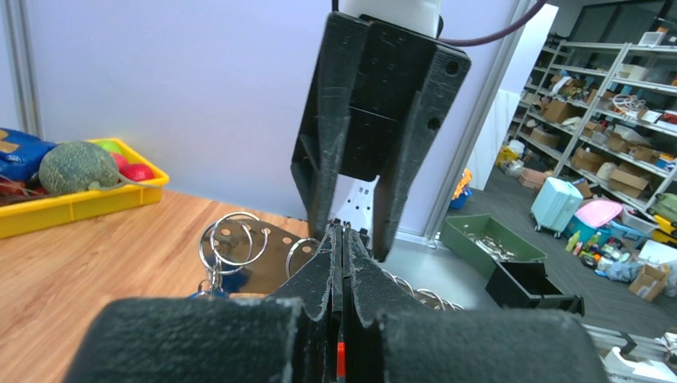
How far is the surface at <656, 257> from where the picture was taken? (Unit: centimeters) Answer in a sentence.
The depth is 295 centimeters.
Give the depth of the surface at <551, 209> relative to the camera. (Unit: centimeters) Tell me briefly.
Looks like 335 centimeters.
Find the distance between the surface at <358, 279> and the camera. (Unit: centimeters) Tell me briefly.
Maybe 9 centimeters.
